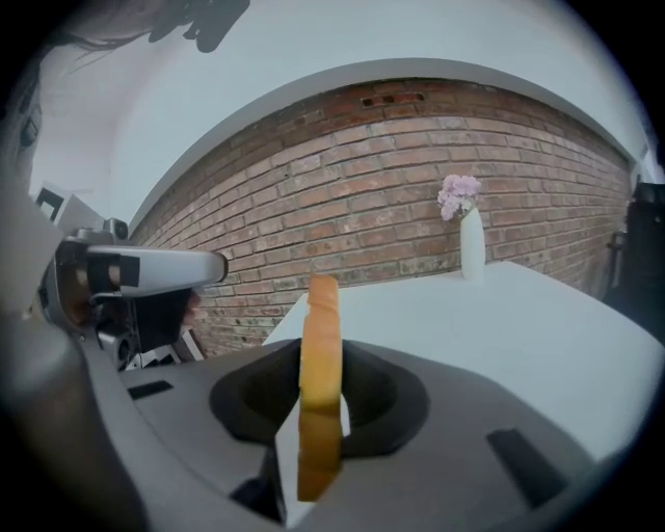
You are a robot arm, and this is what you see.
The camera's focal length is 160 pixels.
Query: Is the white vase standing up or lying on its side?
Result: The white vase is standing upright.
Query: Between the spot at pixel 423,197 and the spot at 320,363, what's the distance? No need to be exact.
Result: 52 cm
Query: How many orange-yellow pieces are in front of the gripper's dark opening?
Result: Just one
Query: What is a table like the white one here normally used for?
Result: Putting things on
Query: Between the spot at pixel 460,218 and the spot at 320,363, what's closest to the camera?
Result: the spot at 320,363
